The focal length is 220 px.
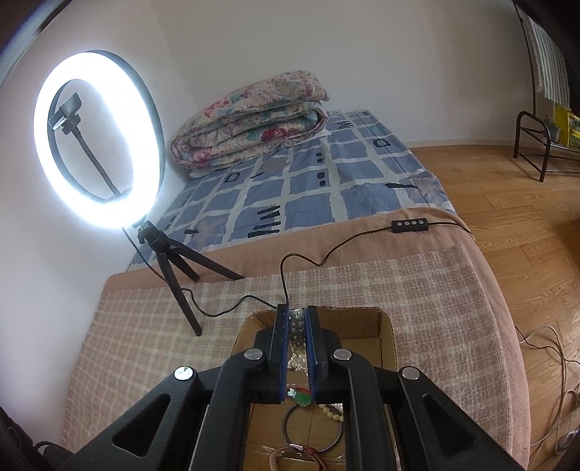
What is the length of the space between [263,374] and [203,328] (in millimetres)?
322

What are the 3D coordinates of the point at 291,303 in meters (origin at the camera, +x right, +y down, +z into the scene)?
(0.002, 0.102, 0.326)

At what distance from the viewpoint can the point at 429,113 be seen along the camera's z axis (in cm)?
108.5

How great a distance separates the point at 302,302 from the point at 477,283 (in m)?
0.264

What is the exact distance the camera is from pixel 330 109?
47.29 inches

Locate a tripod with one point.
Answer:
[174,261]

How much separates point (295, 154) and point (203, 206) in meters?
0.397

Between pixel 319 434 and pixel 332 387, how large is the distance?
0.199 m

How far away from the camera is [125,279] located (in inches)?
21.31

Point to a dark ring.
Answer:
[312, 428]

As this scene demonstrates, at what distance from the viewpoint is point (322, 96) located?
76.2cm

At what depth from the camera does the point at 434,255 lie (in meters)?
0.294

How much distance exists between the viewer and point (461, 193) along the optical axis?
2.732 ft

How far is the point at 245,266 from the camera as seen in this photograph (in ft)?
1.386

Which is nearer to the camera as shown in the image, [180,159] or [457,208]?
[457,208]

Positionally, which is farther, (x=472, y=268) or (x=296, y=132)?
(x=296, y=132)

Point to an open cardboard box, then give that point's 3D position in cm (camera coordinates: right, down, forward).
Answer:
(387, 337), at (10.2, 10.5, 20.0)

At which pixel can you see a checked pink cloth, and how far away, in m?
[436, 308], 0.238 m

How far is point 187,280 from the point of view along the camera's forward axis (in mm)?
445

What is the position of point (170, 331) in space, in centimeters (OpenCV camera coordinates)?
(-23.0, 17.8, 35.5)

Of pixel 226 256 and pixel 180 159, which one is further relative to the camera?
pixel 180 159
